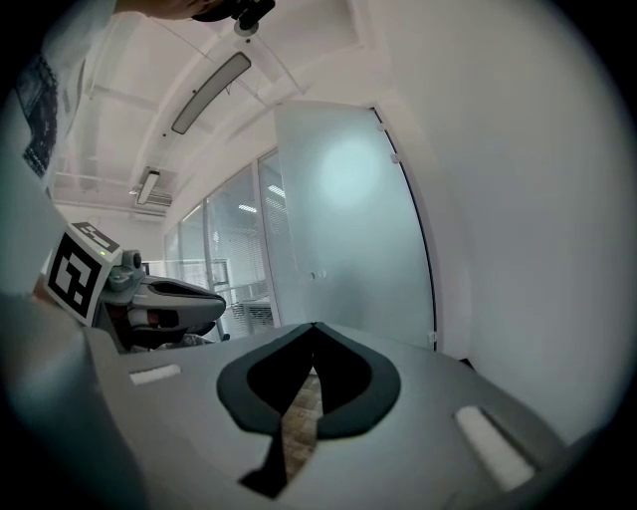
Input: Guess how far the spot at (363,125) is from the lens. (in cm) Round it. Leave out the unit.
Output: 91
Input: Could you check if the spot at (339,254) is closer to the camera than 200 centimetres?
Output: yes
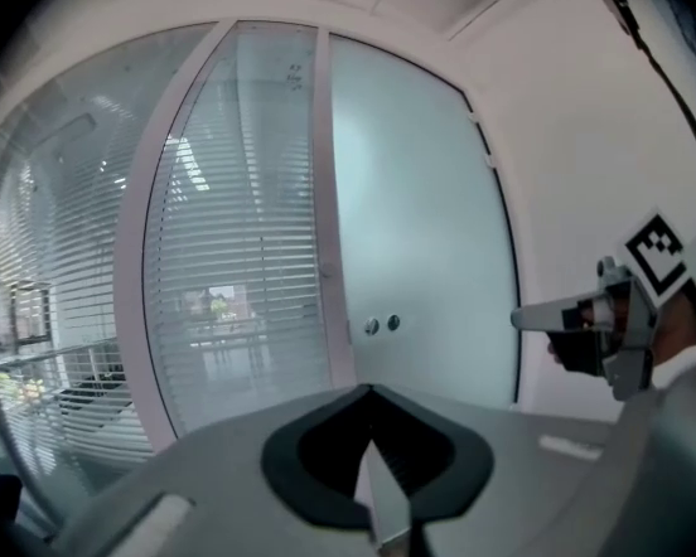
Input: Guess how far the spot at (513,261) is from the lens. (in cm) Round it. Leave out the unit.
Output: 68
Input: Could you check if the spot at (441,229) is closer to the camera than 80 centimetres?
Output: yes
